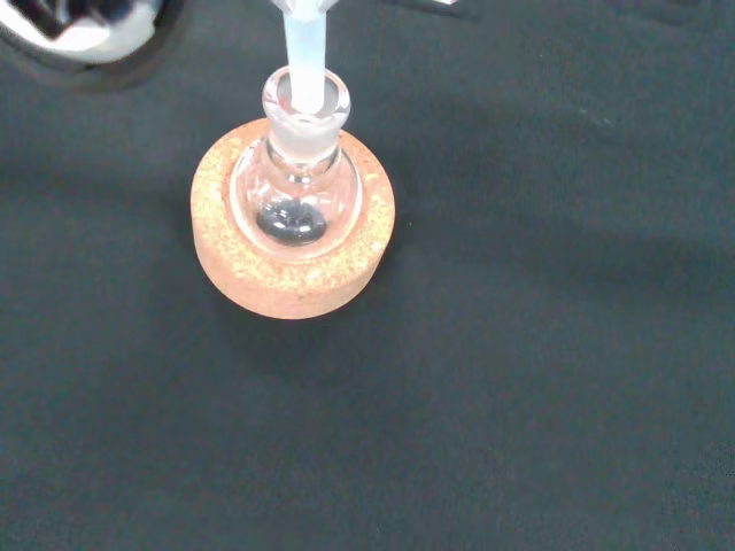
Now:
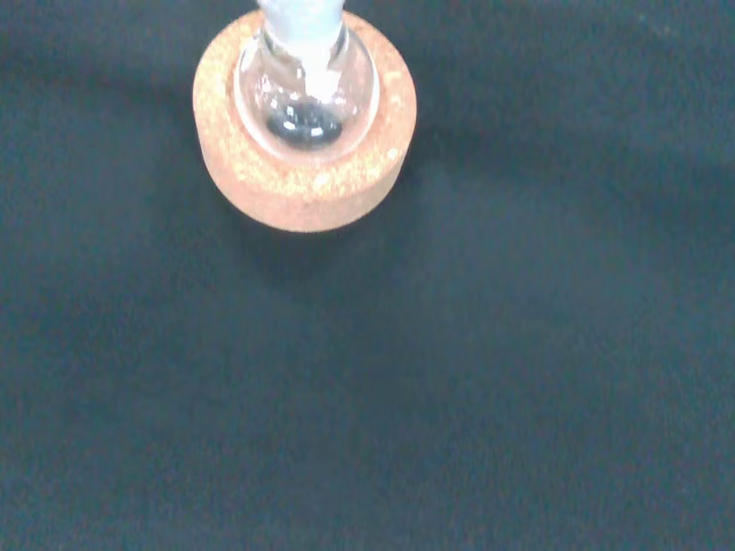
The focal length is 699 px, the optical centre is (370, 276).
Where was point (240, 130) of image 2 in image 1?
[236, 232]
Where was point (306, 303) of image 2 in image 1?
[300, 387]
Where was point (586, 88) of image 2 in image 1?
[539, 176]
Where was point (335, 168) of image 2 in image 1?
[325, 262]
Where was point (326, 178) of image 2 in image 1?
[318, 272]
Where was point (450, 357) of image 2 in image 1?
[438, 430]
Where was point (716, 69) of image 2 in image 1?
[651, 153]
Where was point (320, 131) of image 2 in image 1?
[308, 228]
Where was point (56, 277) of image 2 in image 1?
[62, 377]
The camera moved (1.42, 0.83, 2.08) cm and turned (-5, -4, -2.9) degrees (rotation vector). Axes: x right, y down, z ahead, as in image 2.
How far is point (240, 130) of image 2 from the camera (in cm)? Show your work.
Same point in image 1: (236, 232)
Lens distortion: small
With the camera's turn undone = (236, 232) rotated by (5, 4, 2.9) degrees = (289, 166)
Parallax in x = 289 - 240 = 49 px
Pixels from centre = 289 - 370 = -81 px
Depth = (focal length · move right - pixels from centre · move ahead) / parallax = (699 · 1.42 - (-81) · 2.08) / 49 = (992.58 - (-168.48)) / 49 = 1161.06 / 49 = 23.7 cm
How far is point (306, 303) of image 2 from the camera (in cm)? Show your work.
Same point in image 1: (300, 387)
Lens distortion: small
With the camera's turn undone = (300, 387) rotated by (5, 4, 2.9) degrees = (346, 322)
Parallax in x = 346 - 306 = 40 px
Pixels from centre = 346 - 370 = -24 px
Depth = (focal length · move right - pixels from centre · move ahead) / parallax = (699 · 1.42 - (-24) · 2.08) / 40 = (992.58 - (-49.92)) / 40 = 1042.5 / 40 = 26.1 cm
